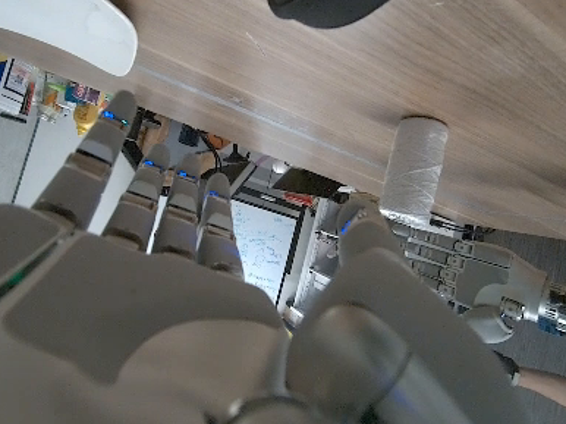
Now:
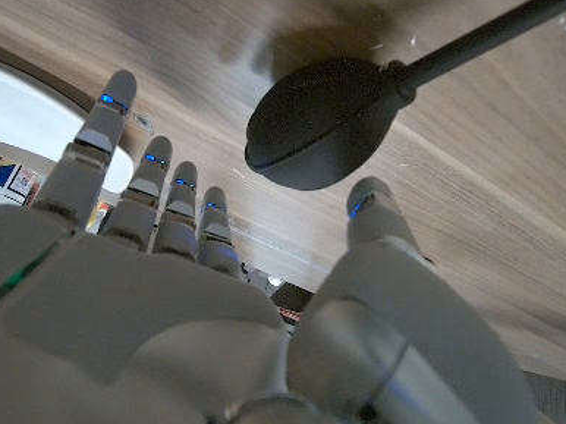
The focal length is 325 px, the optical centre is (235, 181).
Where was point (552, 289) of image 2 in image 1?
[563, 142]
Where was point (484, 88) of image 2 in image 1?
out of view
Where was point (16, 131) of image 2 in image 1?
[4, 8]
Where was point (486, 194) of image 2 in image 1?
[524, 31]
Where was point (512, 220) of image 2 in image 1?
[544, 63]
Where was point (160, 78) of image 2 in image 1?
out of view
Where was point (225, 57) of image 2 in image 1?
out of view
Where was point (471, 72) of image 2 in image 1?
out of view
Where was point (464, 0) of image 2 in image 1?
out of view
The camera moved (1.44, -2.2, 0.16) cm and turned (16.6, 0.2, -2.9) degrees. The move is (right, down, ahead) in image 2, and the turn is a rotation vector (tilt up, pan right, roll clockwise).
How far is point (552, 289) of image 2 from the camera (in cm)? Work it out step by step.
Same point in image 1: (563, 142)
Lens distortion: small, but non-square pixels can throw off triangulation
Depth ≈ 29.8 cm
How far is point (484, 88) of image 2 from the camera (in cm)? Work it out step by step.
Same point in image 1: out of view, so can't triangulate
Depth ≈ 13.8 cm
